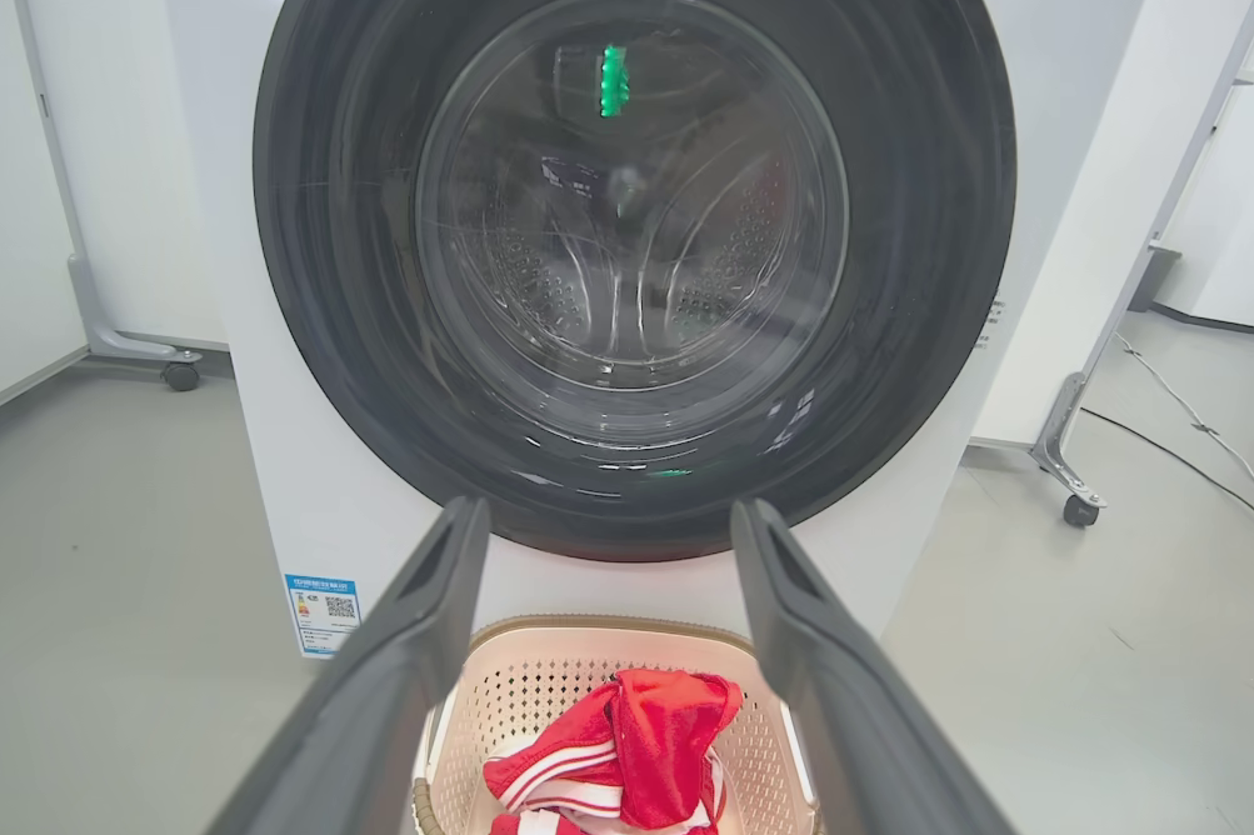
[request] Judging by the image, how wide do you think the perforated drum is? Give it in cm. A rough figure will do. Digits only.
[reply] 29
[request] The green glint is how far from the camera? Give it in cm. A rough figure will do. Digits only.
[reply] 38
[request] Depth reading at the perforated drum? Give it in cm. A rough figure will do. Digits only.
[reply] 44
